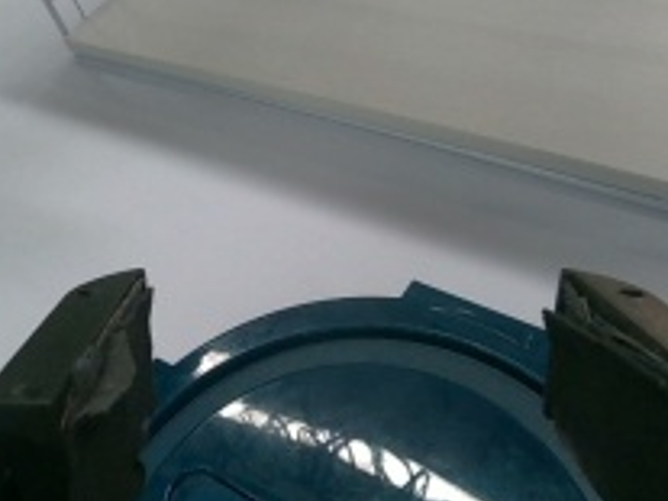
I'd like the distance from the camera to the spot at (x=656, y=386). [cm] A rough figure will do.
8 cm from the camera.
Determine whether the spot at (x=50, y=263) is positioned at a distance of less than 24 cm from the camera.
no
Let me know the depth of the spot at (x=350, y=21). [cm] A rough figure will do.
Around 36 cm.
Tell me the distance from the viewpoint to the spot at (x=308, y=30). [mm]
Looks like 359 mm.
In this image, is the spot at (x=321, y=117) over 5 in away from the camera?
yes
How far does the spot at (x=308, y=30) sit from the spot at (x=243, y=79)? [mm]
Around 43 mm.
